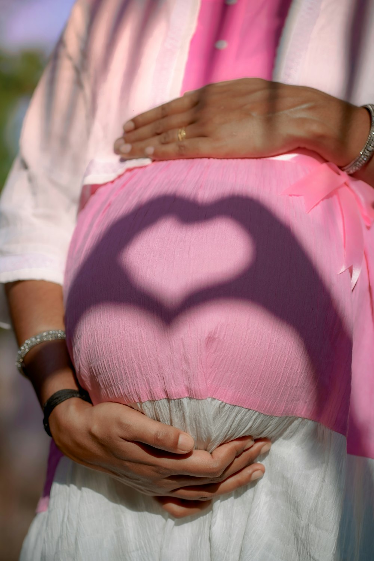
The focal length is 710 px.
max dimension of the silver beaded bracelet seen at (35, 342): 0.07 m
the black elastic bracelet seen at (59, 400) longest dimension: 0.06 m
